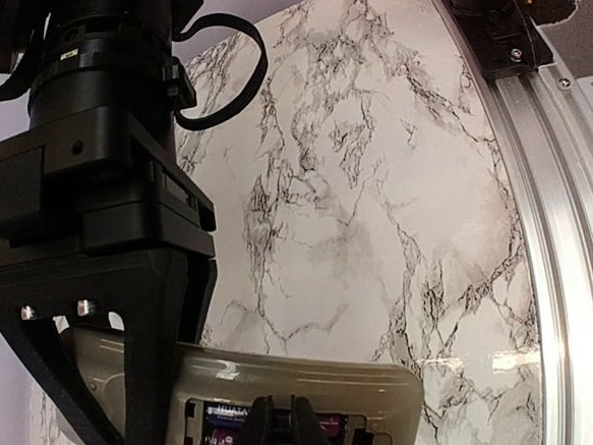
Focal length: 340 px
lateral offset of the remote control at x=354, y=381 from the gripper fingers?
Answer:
Right: 2.2 cm.
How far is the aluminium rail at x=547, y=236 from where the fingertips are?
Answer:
19.7 cm.
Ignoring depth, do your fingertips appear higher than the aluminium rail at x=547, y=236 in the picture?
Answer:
No.
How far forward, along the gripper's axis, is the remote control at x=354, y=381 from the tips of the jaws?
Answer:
0.6 cm.
